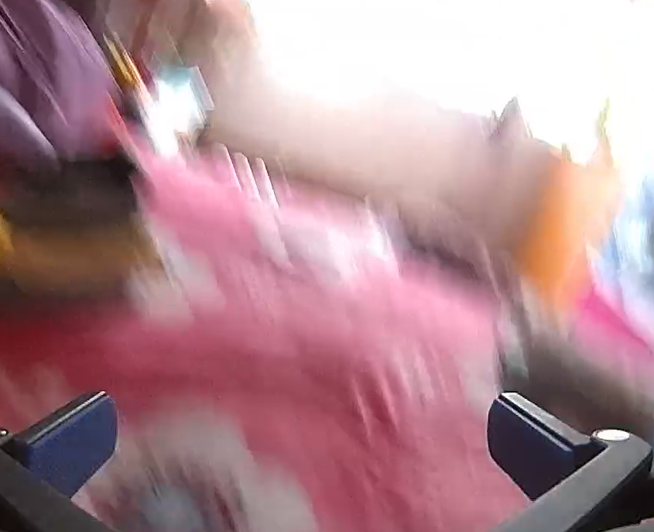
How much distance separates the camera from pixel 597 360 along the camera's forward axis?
0.788 m

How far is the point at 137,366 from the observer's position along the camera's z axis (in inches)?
19.01

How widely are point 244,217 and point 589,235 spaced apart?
2.063 meters

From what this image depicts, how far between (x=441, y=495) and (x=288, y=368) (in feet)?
0.652

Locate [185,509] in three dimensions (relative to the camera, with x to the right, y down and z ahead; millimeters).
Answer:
(-98, 172, 372)

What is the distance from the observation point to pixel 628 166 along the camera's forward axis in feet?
7.291

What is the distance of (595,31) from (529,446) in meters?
3.935

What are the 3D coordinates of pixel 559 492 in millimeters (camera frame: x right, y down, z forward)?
(37, 35, 80)

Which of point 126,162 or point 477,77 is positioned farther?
point 477,77

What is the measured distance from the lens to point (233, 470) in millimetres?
424

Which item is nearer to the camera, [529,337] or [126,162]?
[126,162]

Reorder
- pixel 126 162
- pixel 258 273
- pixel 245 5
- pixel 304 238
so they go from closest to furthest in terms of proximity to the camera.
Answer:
pixel 126 162 → pixel 258 273 → pixel 304 238 → pixel 245 5

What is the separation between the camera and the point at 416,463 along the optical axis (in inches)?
20.13

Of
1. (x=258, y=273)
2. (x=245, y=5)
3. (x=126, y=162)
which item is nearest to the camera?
(x=126, y=162)

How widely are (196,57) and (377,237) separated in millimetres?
2479

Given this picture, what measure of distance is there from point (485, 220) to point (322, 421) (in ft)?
11.273

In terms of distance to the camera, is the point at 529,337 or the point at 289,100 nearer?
the point at 529,337

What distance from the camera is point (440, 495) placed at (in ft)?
1.580

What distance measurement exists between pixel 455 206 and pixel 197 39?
1.950 m

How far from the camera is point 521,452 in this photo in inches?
4.93

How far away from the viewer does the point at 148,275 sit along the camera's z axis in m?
0.632

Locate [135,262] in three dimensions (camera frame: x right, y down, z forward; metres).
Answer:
(-0.201, -0.003, 0.585)

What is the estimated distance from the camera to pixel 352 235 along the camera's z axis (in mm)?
1028
